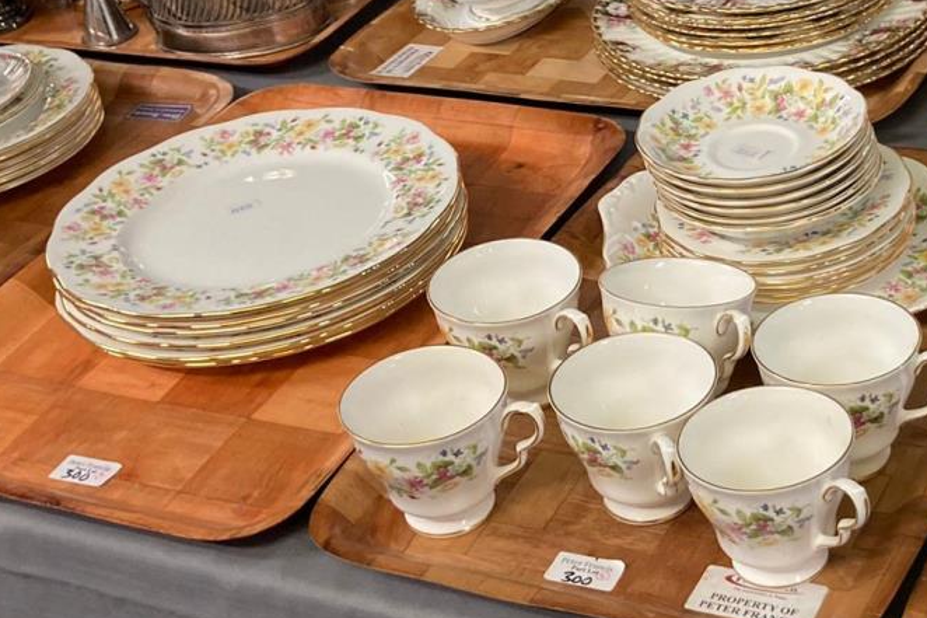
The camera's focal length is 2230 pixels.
What is the distance between the camera and the stack of dinner plates seen at (258, 236)? Reply in plain English. Around 1.33 m.
In this picture, how far from the camera is the wooden serving tray seen at (195, 415)? Reply in plain English. Approximately 1.22 m.
